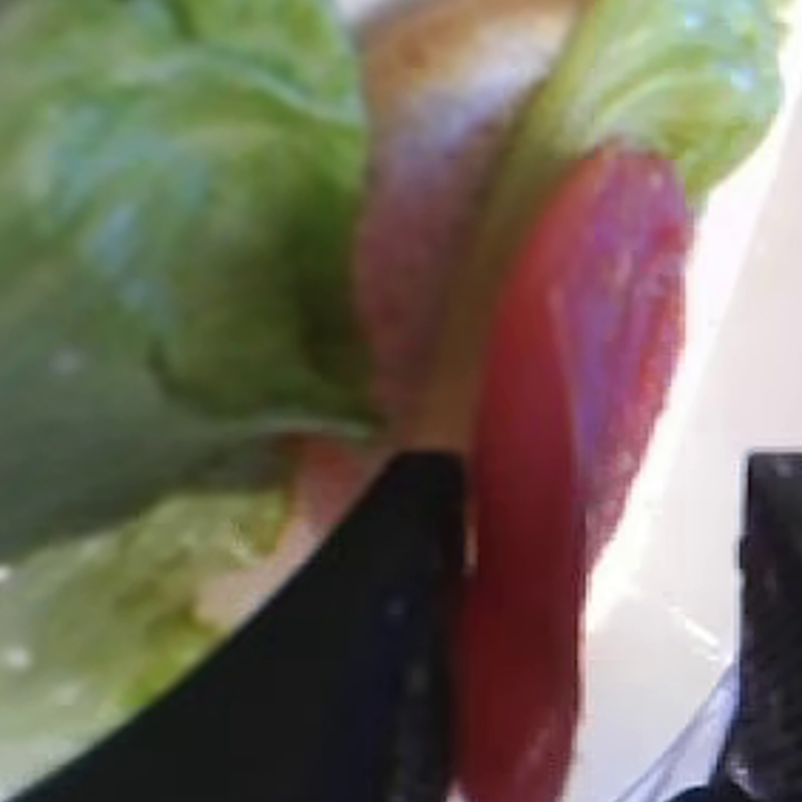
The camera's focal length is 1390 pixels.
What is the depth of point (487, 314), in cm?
13.7
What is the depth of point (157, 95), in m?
0.096
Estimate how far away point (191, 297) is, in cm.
10.4
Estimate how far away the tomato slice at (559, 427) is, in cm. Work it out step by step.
Real span ≈ 5.7 cm
Edges: (463, 792), (633, 152)
Span in pixels = √((633 − 463)² + (792 − 152)²) = 662 px
Depth = focal length × real span / span in pixels = 1390 × 5.7 / 662 = 12.0 cm
